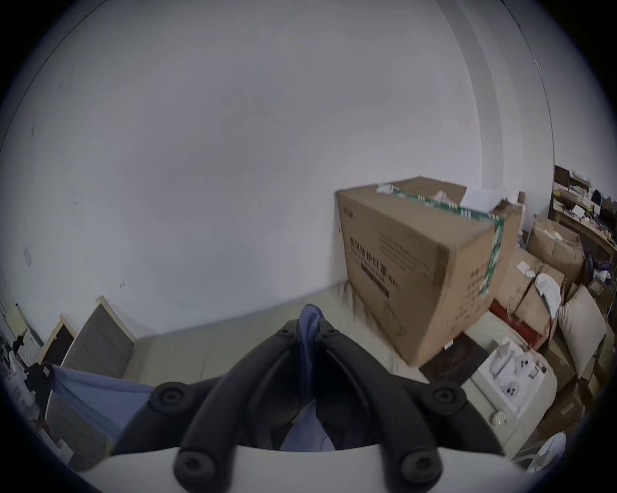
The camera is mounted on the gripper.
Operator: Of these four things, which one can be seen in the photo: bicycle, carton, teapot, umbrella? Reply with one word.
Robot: Carton
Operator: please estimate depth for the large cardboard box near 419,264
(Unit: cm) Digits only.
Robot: 41.0
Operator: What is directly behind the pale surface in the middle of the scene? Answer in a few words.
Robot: A plain, light-coloured wall
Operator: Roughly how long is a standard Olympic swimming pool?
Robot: A standard Olympic swimming pool is 50 metres long.
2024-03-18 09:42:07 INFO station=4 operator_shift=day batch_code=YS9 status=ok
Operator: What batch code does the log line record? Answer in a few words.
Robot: Batch code YS9
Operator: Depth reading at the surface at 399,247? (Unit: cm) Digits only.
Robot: 47.8
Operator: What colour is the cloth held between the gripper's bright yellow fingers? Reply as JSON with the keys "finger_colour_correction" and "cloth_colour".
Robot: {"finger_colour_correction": "the fingers are black, not bright yellow", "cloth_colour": "blue"}
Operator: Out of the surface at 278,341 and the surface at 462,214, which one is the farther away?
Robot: surface at 462,214
